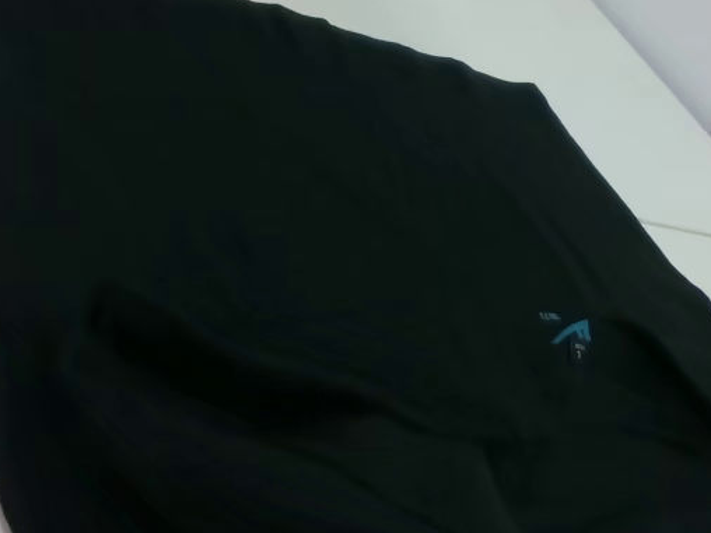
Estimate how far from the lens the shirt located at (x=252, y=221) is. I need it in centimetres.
36.1 centimetres
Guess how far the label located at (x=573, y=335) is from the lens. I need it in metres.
0.449 metres
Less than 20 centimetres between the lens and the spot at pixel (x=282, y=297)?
No
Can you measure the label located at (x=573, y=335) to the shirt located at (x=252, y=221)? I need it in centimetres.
18.9 centimetres
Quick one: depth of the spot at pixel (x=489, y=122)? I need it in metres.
0.585 metres
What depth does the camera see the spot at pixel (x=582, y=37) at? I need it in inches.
36.9 inches
